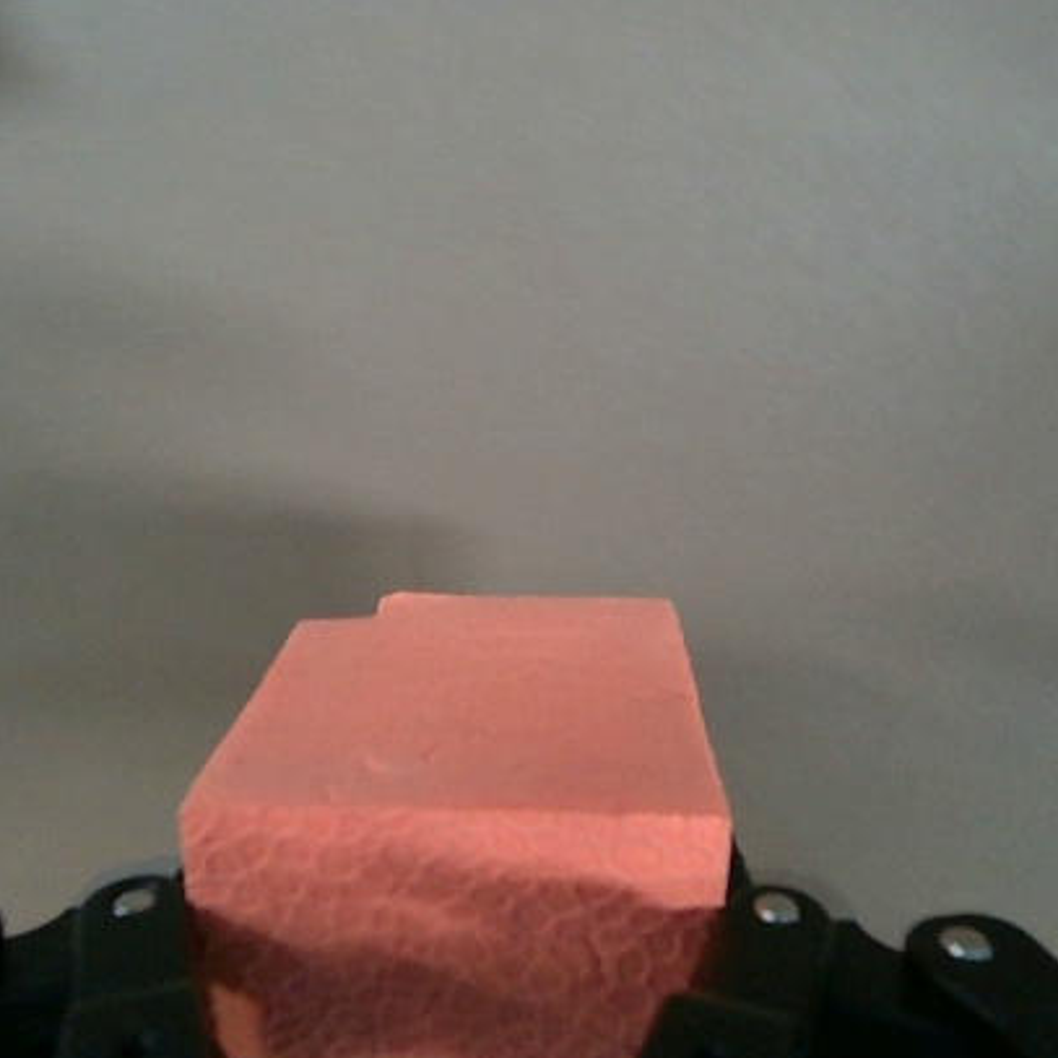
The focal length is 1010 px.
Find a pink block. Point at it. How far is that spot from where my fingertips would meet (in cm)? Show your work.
Where the fingertips would meet: at (483, 844), depth ≈ 16.4 cm
Pink block: at (453, 830), depth ≈ 11.0 cm
Ahead = object depth − fingertip depth = 11.0 − 16.4 = -5.4 cm
Right of the fingertips ≈ 0.0 cm
Down from the fingertips ≈ -2.2 cm
Distance = √(ahead² + right² + down²) = √((-5.4)² + 0.0² + (-2.2)²) = 5.8 cm
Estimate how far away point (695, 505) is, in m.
0.259
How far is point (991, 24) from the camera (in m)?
0.239
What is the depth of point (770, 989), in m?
0.098
